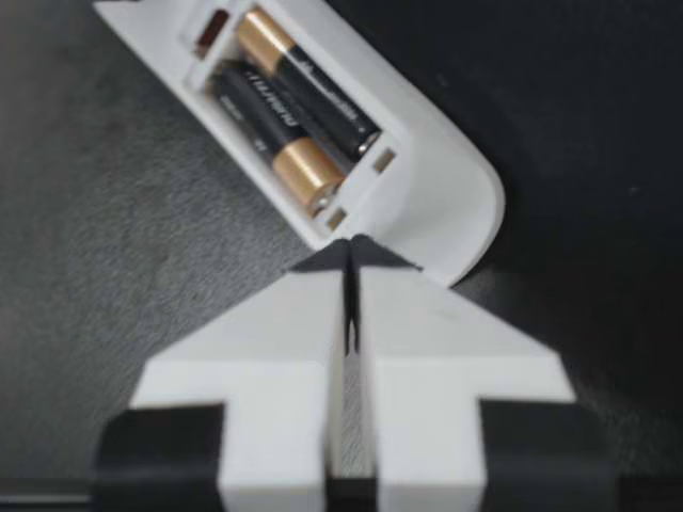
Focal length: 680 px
Q: please estimate depth for the batteries located at [287, 112]
No need to be exact.
A: around 176 millimetres
Q: The batteries located at [287, 112] from the point at [440, 270], distance? No need to be exact.
A: around 57 millimetres
Q: Determine whether the remote located at [447, 202] is positioned at a distance of less than 70 millimetres from the camera.
A: no
Q: At what distance from the camera does the point at [562, 56] appear? No need to be exact.
A: around 161 millimetres
Q: Is the point at [170, 464] farther from the camera than the point at [605, 271], or is it the other way around?
A: the point at [605, 271]
Q: depth of the point at [583, 91]
No need to be exact.
A: around 160 millimetres
